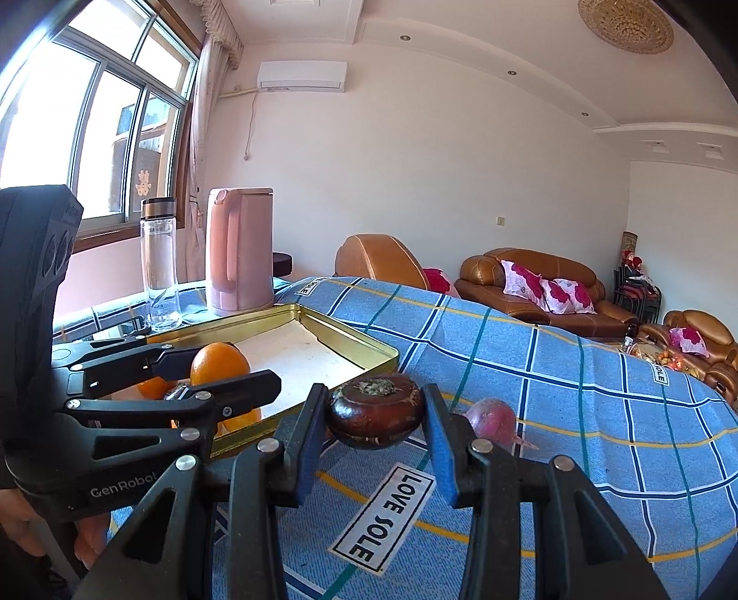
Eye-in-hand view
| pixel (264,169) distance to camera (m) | 2.1 |
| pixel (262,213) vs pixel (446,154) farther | pixel (446,154) |
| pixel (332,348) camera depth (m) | 0.4 |
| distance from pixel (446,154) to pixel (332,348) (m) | 2.6 |
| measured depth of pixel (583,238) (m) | 2.8 |
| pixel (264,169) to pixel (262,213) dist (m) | 2.2 |
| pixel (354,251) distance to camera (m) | 1.6 |
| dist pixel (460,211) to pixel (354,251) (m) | 1.5 |
